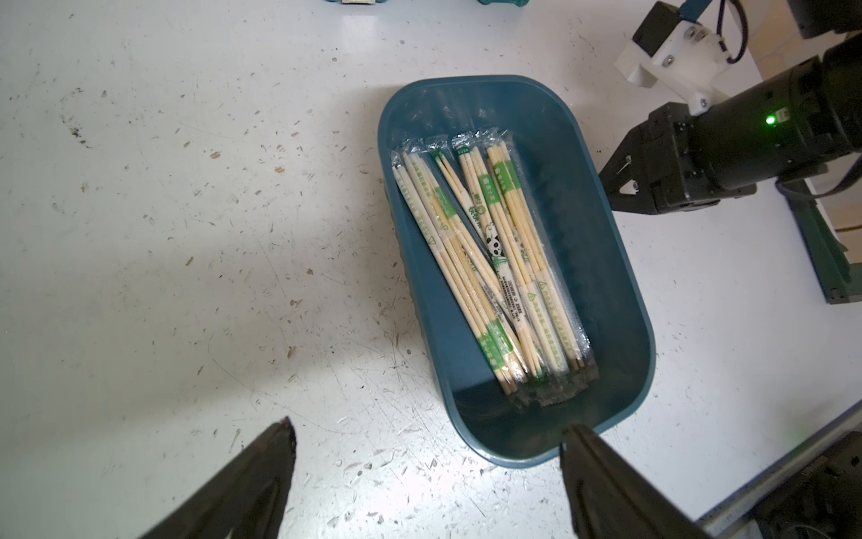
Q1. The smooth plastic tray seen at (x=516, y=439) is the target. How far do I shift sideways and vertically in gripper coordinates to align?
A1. right 57 mm, then down 96 mm

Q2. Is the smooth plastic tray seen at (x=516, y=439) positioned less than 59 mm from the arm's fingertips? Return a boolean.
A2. false

